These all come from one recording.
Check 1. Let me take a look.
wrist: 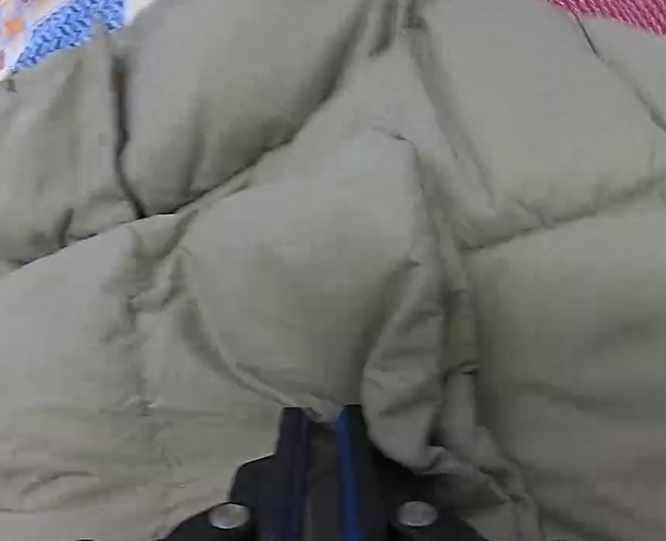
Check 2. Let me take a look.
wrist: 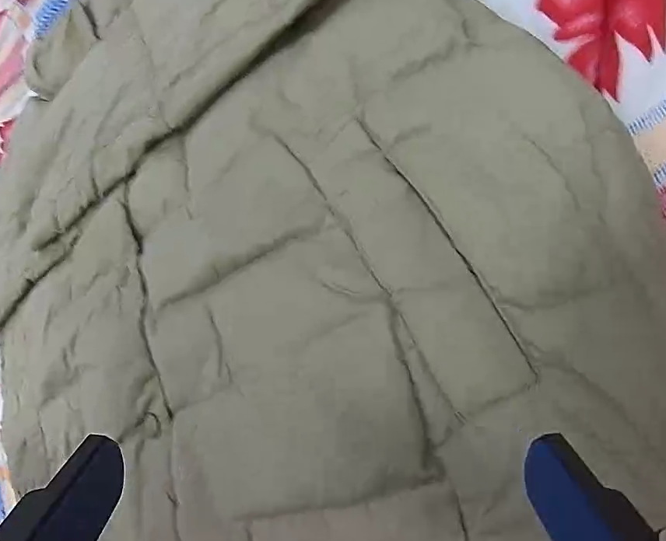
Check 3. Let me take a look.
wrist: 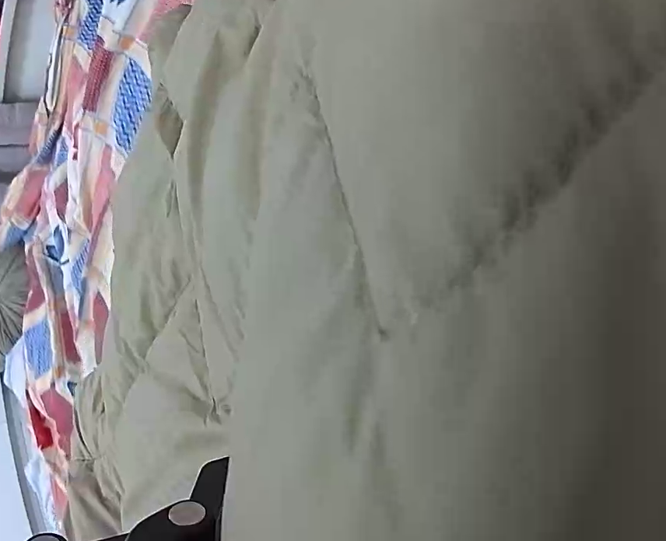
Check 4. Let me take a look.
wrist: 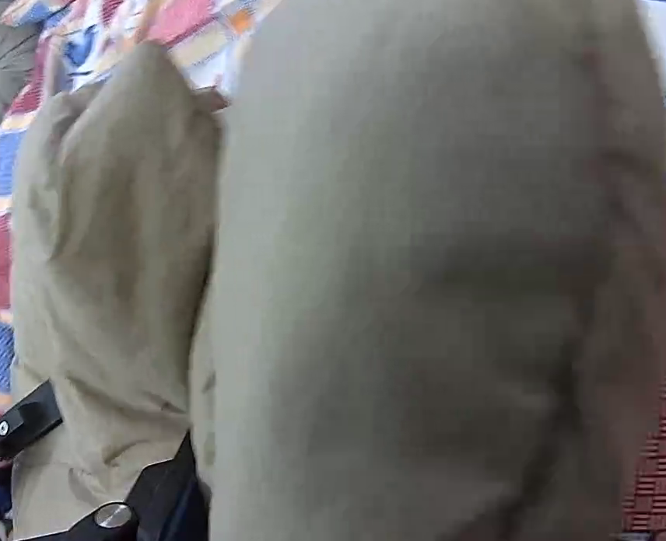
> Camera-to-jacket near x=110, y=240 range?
Around 10.3 centimeters
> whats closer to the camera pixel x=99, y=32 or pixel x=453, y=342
Pixel x=453, y=342
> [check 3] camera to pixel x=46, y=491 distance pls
Around 77.1 centimeters
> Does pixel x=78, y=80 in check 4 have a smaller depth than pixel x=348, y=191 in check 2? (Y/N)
N
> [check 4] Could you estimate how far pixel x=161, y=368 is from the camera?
Around 10.2 centimeters
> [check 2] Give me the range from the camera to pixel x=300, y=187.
Around 23.8 centimeters
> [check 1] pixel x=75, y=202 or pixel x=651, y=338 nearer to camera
Pixel x=651, y=338
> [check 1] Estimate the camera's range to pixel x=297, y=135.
Around 13.8 centimeters
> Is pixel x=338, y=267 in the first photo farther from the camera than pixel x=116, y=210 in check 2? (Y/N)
N
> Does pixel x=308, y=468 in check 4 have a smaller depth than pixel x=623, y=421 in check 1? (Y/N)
Y
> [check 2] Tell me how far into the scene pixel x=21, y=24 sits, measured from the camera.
Around 50.6 centimeters
